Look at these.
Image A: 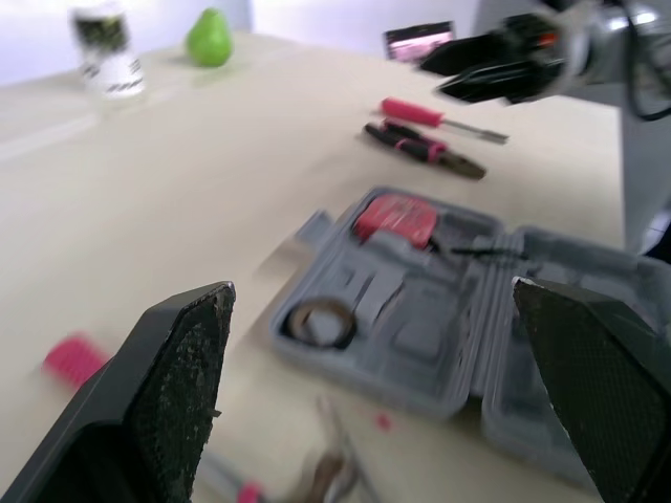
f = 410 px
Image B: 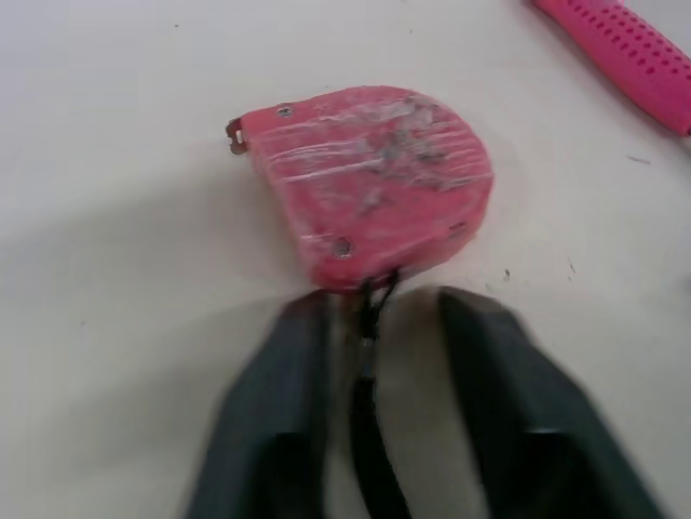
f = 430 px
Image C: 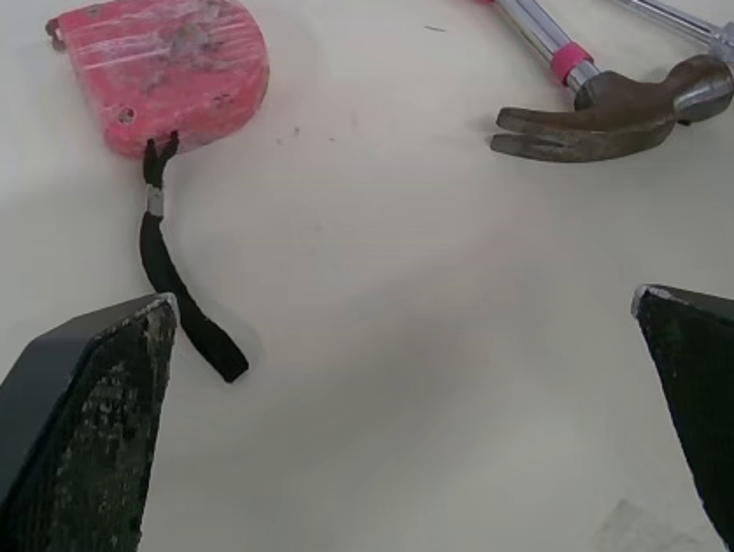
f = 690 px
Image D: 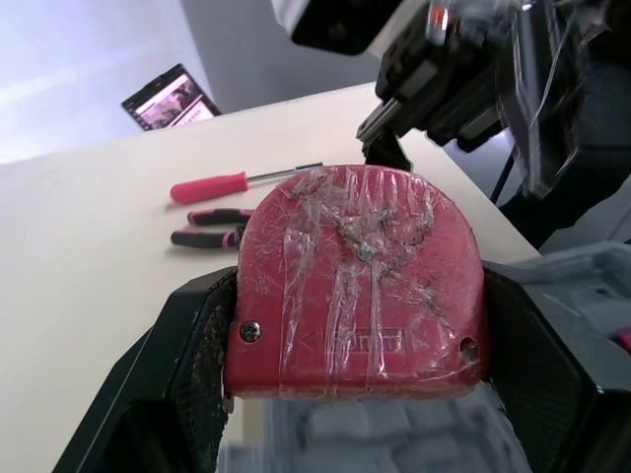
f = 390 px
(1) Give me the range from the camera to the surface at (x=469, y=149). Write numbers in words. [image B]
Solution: twelve centimetres
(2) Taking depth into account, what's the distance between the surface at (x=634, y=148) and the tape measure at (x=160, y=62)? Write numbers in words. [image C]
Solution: fourteen centimetres
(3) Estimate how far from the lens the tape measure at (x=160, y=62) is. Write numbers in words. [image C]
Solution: nineteen centimetres
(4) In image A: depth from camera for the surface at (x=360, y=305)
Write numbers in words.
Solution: twenty-seven centimetres
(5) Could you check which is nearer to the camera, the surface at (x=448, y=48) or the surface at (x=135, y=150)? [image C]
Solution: the surface at (x=135, y=150)
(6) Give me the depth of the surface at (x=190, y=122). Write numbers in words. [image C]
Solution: nineteen centimetres
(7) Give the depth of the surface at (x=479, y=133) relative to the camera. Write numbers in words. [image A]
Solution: fifty-four centimetres
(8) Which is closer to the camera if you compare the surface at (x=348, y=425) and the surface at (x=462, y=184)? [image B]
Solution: the surface at (x=348, y=425)
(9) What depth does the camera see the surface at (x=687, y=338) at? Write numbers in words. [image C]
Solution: nine centimetres
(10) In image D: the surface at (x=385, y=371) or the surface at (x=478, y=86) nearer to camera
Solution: the surface at (x=385, y=371)
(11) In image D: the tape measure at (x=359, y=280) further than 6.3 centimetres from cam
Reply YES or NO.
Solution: YES
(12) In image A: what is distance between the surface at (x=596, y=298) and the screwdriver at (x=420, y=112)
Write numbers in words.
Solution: fifty-two centimetres
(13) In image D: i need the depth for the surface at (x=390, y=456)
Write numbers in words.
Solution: nineteen centimetres
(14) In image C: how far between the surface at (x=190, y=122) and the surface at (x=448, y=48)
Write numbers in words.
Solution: nine centimetres
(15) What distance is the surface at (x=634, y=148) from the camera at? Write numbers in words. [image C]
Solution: twenty centimetres
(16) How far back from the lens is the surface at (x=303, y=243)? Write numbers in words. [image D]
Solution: nine centimetres
